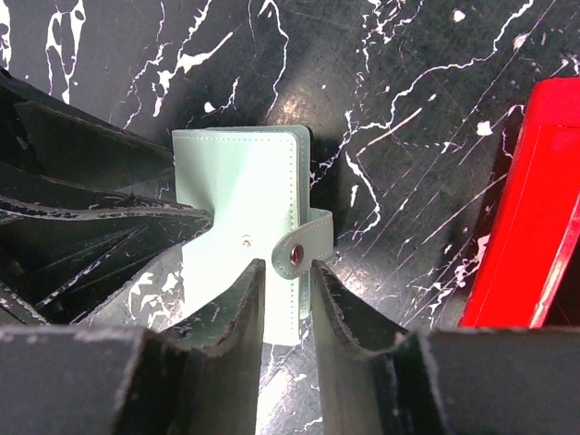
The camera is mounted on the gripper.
Compute the depth of pixel (157, 195) in camera coordinates. Answer in metres. Round it.
0.22 metres

Which has the lower depth value, pixel (454, 30) or pixel (131, 146)?
pixel (454, 30)

Compared with pixel (206, 70), is pixel (24, 163) closer to the camera? Answer yes or no.
yes

Pixel (193, 71) is how far from the camera, in metres? Round it.
0.19 metres

For this image, determine the depth of pixel (227, 221). Answer in metres. Round it.
0.18 metres

I need the actual distance from pixel (193, 71) to pixel (157, 195), not the on-screen one. Answer in metres. Round it.
0.07 metres

How far is pixel (131, 146) to pixel (227, 221), in metres? Round it.
0.06 metres

What's the length of the vector from pixel (454, 30) to pixel (206, 70), in metres? Round it.
0.12 metres

